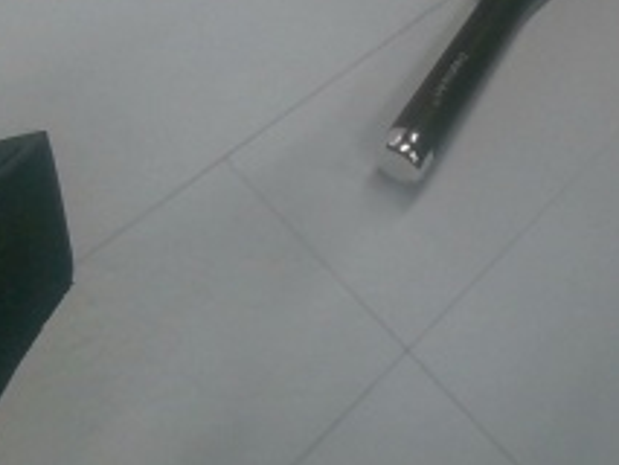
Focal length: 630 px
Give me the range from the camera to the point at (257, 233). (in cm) about 21.8 cm
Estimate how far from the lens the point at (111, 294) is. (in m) about 0.205 m
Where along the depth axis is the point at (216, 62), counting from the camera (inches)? about 9.5 in
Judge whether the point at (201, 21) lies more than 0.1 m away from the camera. yes
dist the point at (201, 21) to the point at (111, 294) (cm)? about 11.3 cm
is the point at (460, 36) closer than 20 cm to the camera no
